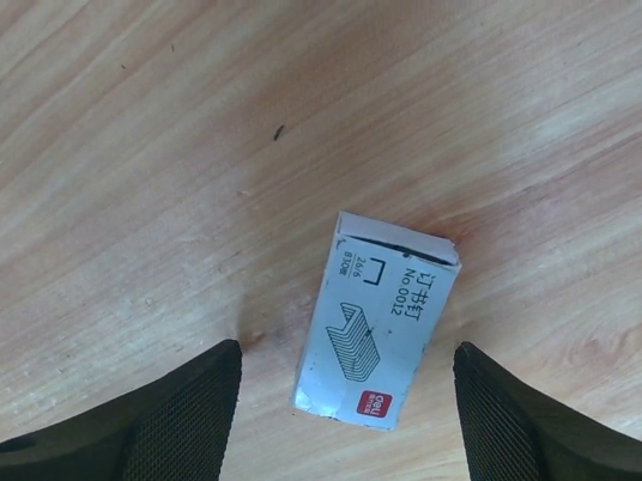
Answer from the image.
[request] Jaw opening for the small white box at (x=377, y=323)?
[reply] 3.0 centimeters
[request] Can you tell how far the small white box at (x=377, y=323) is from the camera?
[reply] 13.0 centimeters
